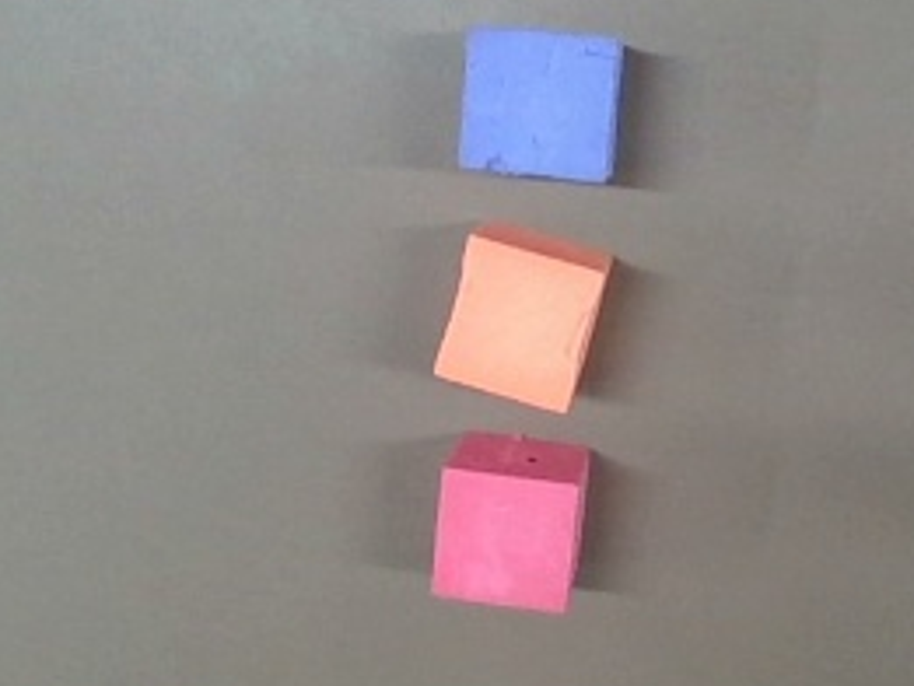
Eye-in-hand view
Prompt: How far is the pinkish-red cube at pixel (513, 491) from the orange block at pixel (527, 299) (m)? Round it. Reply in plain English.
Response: The pinkish-red cube at pixel (513, 491) and the orange block at pixel (527, 299) sit about 0.08m from each other.

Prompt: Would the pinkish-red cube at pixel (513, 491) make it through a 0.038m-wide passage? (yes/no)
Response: No.

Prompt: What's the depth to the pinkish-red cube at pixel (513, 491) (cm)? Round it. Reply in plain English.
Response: Seen from the camera, the pinkish-red cube at pixel (513, 491) lies at a depth of 58cm.

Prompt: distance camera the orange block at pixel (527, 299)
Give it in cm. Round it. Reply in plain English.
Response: The orange block at pixel (527, 299) sits 58cm from the camera.

